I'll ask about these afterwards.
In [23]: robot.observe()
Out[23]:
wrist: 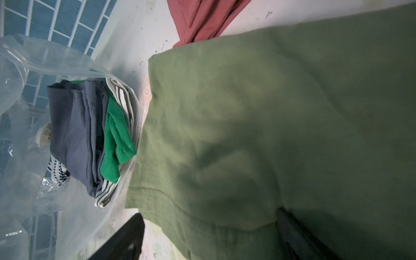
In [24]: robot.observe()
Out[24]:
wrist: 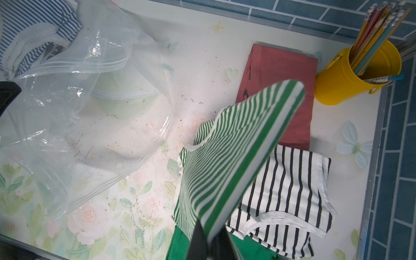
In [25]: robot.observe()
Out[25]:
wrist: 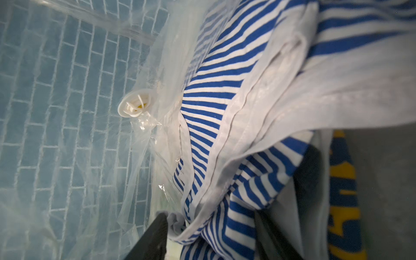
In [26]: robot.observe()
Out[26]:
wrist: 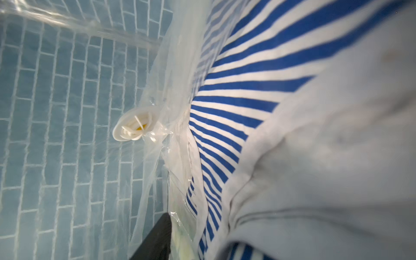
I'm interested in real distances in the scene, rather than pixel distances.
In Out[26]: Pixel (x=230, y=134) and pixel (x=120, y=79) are 62 cm apart.
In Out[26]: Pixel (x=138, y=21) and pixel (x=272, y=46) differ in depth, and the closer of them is pixel (x=272, y=46).
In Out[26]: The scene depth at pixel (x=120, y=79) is 57 cm.
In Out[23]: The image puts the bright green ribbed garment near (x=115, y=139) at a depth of 23 cm.
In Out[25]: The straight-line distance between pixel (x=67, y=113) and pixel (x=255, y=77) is 67 cm.
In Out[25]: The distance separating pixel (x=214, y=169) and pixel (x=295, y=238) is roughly 6 cm.
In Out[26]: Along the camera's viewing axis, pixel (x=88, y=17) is 51 cm out.
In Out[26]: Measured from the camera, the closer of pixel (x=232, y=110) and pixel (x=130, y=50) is pixel (x=232, y=110).
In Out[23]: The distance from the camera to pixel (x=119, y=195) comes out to 25 cm.
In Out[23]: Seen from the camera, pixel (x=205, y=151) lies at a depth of 13 cm.
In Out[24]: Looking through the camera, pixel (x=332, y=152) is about 38 cm away.
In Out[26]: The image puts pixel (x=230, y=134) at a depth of 12 cm.
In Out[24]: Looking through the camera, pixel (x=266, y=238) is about 29 cm away.
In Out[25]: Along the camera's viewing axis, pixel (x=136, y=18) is 57 cm out.
